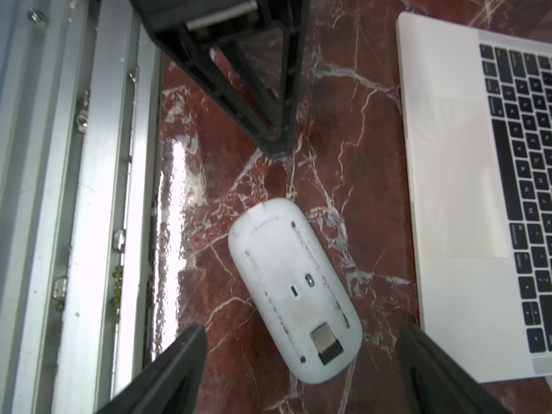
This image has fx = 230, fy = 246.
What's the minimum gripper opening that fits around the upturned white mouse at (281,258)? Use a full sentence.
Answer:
The upturned white mouse at (281,258) has a width of 5.3 centimeters.
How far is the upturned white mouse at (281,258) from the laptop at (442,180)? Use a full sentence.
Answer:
The real-world distance between the upturned white mouse at (281,258) and the laptop at (442,180) is approximately 15.3 centimeters.
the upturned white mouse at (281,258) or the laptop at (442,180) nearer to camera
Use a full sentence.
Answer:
The upturned white mouse at (281,258) and the laptop at (442,180) differ in depth, and the closer of them is the upturned white mouse.
